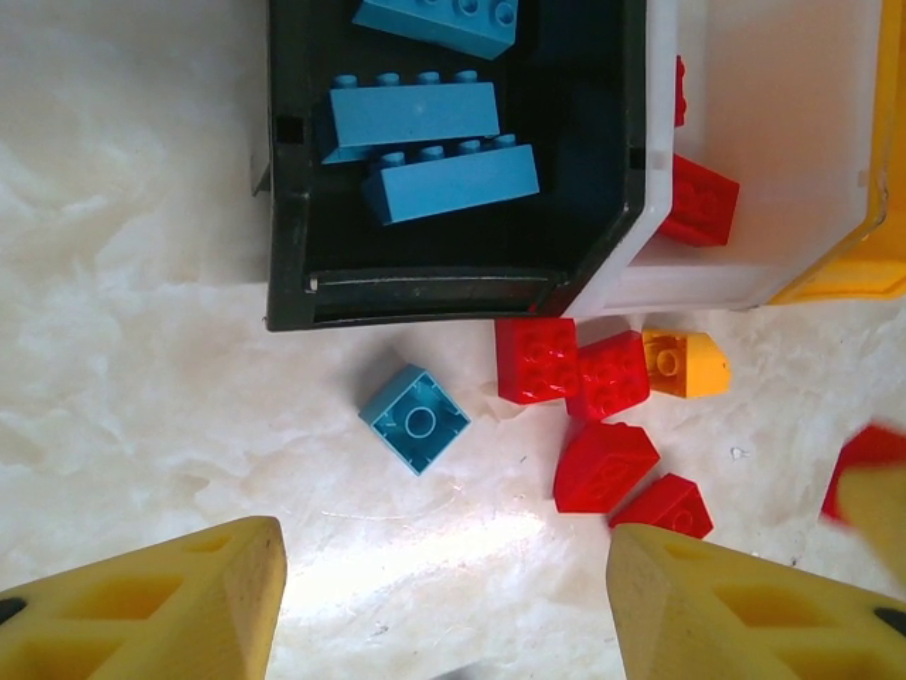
The distance from the camera to the blue lego at pixel (411, 414) is 22.5 centimetres.
Measured sideways from the fingers, the position of the black container at pixel (581, 77) is 4.8 centimetres right.
The lateral correction needed for the blue lego at pixel (411, 414) is to the left.
Looking down the gripper's axis, the fingertips are behind the black container at pixel (581, 77) by 15.4 centimetres.
